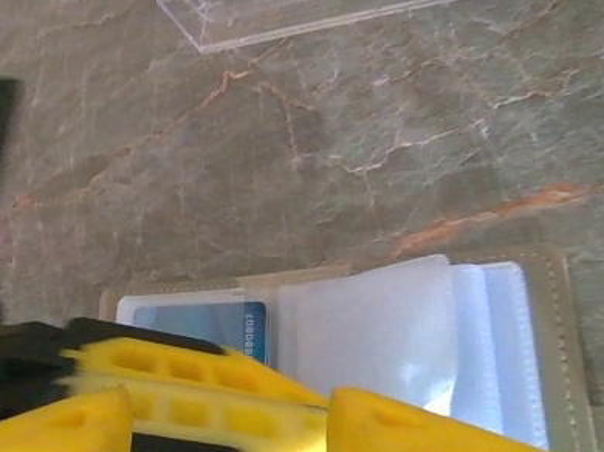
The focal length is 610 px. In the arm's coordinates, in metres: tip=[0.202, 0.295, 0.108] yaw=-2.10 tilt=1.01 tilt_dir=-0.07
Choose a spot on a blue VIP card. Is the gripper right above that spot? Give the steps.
Blue VIP card: at (231, 325)
Going straight down, the gripper lands at: (319, 423)
Gap right in the picture ≈ -0.058 m
Gap up in the picture ≈ 0.034 m
Picture right, in the arm's axes = (cos(yaw), sin(yaw)) = (cos(-2.10), sin(-2.10)) = (-0.505, -0.863)
Picture up, in the arm's axes = (-sin(yaw), cos(yaw)) = (0.863, -0.505)
Move = gap right * picture right + gap up * picture up = -0.058 * (-0.505, -0.863) + 0.034 * (0.863, -0.505) = (0.059, 0.033) m
New position = tip + move = (0.202, 0.295) + (0.059, 0.033) = (0.261, 0.328) m
Length of the move = sqrt(0.059^2 + 0.033^2) = 0.068 m
Lined up (within 0.02 m)? 0.068 >= 0.02, so no
